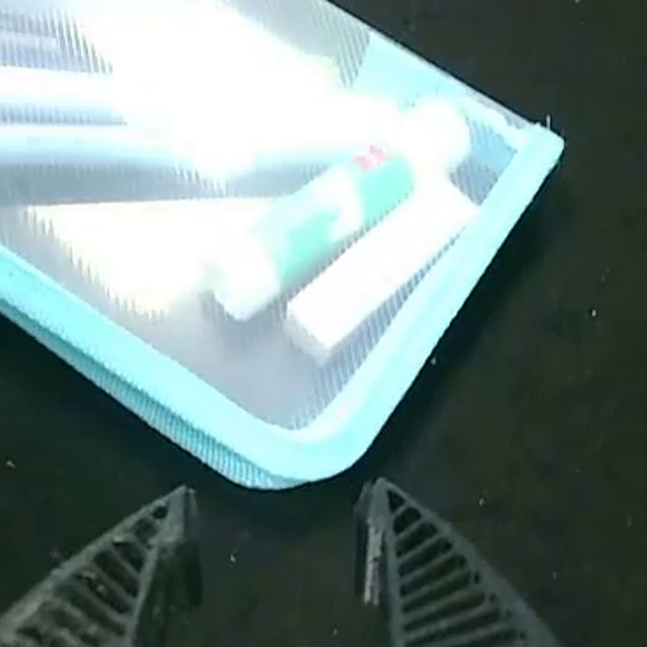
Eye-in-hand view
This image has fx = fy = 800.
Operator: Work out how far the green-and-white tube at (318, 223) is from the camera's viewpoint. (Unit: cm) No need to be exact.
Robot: Approximately 23 cm.
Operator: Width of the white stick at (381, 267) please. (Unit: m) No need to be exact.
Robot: Approximately 0.02 m.
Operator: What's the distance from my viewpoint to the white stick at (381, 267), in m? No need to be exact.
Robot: Approximately 0.23 m.
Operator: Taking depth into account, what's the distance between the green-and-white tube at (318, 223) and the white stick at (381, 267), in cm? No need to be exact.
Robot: Approximately 2 cm.
